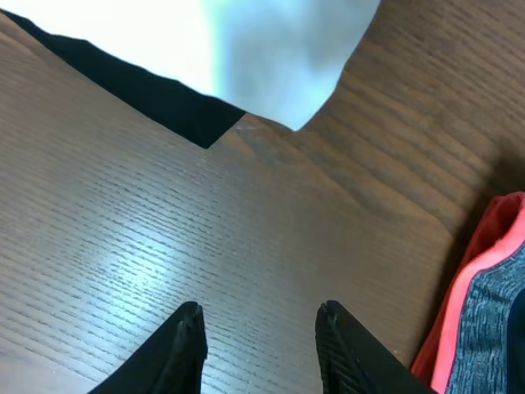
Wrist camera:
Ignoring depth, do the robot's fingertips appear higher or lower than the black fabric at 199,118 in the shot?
The robot's fingertips are lower in the shot.

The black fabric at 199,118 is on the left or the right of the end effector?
Left, judging by the image.

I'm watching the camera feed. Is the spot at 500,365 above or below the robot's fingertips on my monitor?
The spot at 500,365 appears below the robot's fingertips in the image.

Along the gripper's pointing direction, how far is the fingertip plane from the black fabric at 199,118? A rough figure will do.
Approx. 14 cm.

